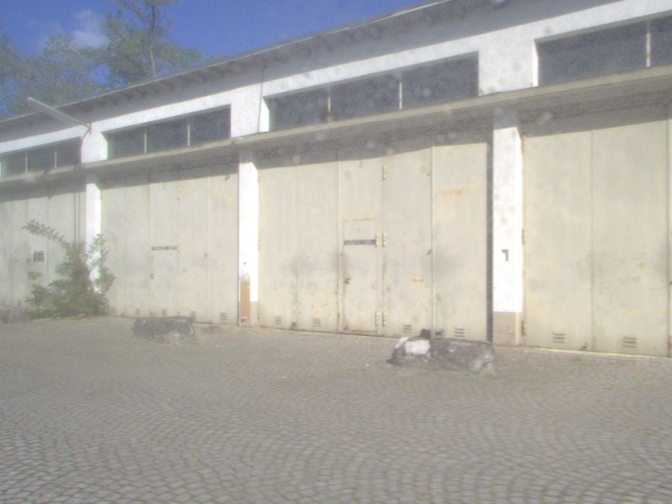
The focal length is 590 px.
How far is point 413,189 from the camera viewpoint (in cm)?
1067

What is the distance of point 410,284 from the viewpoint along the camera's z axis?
1069cm

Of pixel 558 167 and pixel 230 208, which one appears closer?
pixel 558 167

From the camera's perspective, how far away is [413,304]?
34.9ft

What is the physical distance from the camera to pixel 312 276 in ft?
39.8

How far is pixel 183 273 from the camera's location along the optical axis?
14735mm

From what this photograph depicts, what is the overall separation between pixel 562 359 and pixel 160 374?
564cm

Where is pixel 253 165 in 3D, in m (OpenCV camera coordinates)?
(-1.77, -1.80, 13.14)

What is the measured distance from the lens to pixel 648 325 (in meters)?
8.15

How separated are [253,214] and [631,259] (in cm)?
780

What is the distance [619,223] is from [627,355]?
6.21 ft

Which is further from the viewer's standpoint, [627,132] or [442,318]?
[442,318]

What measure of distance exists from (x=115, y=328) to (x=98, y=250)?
3840 millimetres

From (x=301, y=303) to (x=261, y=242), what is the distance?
1674 millimetres

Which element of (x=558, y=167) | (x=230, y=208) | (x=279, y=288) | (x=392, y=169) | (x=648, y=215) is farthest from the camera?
(x=230, y=208)

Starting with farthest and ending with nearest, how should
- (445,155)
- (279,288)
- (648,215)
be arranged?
(279,288) > (445,155) > (648,215)

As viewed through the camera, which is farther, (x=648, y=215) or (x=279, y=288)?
(x=279, y=288)

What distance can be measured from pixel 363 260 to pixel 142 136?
9.63 meters

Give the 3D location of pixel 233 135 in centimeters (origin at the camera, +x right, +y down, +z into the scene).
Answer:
(-223, -248, 1348)

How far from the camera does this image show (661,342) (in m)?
8.05

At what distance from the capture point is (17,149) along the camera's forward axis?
19.6 metres

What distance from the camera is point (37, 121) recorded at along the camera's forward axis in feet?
61.7

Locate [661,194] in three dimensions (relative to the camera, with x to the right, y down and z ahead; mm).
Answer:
(4667, -798, 8071)
